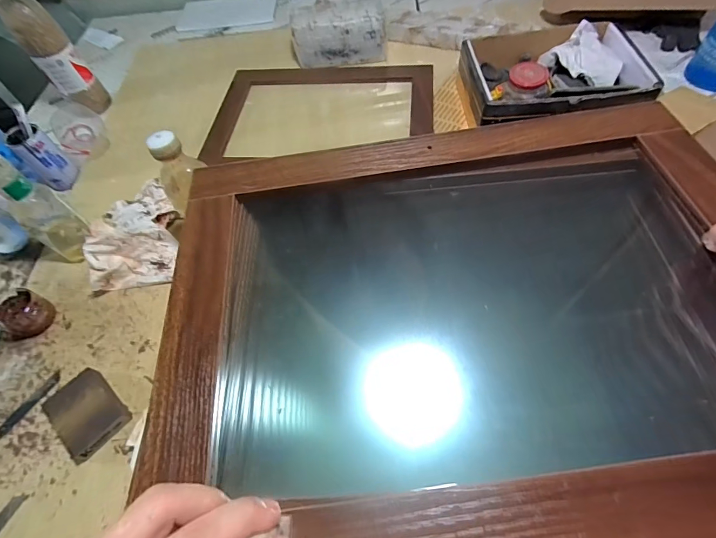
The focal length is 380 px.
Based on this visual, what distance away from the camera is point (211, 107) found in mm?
878

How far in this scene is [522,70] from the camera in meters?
0.664

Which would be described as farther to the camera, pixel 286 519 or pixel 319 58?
pixel 319 58

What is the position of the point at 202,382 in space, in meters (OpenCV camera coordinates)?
(-0.107, 0.078, 0.258)

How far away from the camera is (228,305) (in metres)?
0.302

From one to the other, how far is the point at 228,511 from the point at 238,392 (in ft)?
0.473

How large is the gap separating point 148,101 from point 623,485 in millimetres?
1089

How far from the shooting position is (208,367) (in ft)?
0.864

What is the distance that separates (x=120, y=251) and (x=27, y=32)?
55.2cm

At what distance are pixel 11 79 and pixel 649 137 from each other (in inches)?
75.96

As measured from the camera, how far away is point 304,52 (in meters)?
0.887

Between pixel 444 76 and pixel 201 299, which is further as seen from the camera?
pixel 444 76

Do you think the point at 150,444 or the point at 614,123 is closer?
the point at 150,444

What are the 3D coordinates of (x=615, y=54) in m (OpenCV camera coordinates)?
(0.500, -0.417, 0.729)

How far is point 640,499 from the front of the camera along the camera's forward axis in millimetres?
199

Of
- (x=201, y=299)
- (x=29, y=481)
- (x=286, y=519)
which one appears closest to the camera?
(x=286, y=519)

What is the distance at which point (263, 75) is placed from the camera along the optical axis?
3.004 ft

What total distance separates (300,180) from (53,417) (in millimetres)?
478

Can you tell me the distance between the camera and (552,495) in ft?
0.669

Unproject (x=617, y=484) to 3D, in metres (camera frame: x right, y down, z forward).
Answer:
(0.142, 0.118, 0.204)

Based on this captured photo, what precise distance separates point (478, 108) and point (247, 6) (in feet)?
2.852

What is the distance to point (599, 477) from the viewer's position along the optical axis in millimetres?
207

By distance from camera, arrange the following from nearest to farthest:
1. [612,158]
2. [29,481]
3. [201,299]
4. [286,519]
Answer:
[286,519] < [201,299] < [612,158] < [29,481]
